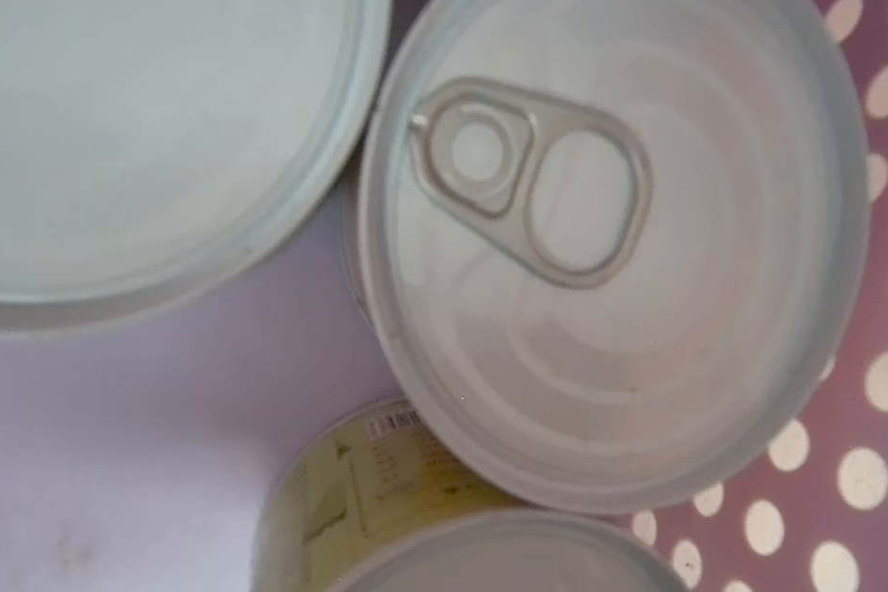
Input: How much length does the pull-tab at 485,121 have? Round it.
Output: 3 centimeters
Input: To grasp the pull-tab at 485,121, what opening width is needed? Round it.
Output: 2 centimeters
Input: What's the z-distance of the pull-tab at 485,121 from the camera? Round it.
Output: 8 centimeters
